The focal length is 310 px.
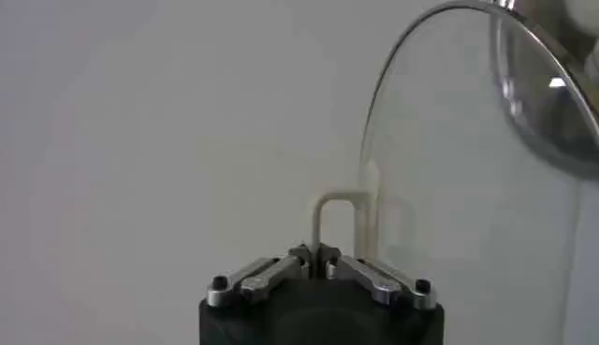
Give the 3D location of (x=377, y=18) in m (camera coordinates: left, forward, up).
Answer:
(-0.118, 0.453, 0.228)

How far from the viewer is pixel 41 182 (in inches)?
21.38

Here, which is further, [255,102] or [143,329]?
[143,329]

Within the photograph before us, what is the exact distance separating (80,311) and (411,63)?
728 millimetres

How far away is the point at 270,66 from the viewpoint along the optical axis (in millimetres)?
480

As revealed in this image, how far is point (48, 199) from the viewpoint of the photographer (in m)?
0.55

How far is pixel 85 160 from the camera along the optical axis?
1.740 ft

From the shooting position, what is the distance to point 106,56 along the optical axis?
19.47 inches

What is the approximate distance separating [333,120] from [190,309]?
423 millimetres

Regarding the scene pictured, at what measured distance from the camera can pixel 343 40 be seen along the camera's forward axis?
0.46 m

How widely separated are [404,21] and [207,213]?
43.4 cm

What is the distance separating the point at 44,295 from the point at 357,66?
704 millimetres

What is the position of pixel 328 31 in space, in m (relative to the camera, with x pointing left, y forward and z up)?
(-0.047, 0.463, 0.213)

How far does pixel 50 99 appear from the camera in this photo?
51.6cm

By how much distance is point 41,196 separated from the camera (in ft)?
1.80

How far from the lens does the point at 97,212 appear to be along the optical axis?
546 millimetres

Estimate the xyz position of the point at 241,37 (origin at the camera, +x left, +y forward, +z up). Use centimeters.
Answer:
(8.8, 47.7, 21.1)

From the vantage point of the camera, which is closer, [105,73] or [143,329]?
[105,73]

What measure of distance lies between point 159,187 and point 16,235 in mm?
298

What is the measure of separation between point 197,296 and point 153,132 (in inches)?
11.77

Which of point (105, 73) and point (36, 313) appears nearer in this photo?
point (105, 73)
